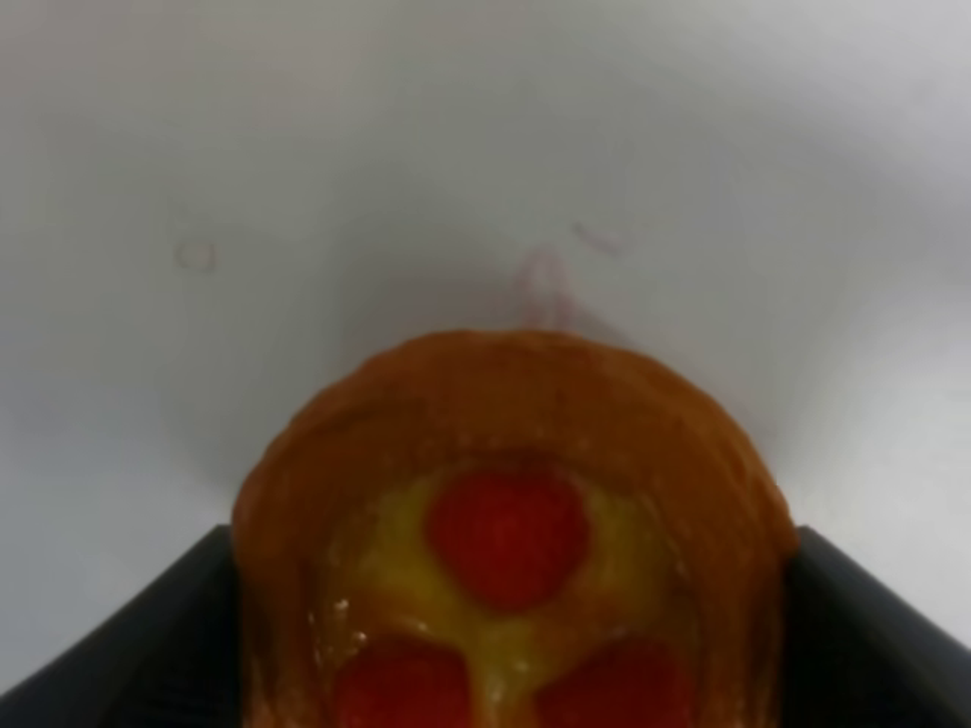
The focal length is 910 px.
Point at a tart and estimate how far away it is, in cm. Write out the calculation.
Pixel: (507, 516)
Edges: (232, 529), (794, 529)
Apparent size = 794 − 232 = 562 px
True size ≈ 6.4 cm
Depth = focal length × true size ÷ apparent size = 910 × 6.4 ÷ 562 = 10.4 cm
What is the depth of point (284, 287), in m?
0.11
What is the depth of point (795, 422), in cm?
11.5
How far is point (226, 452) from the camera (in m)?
0.12
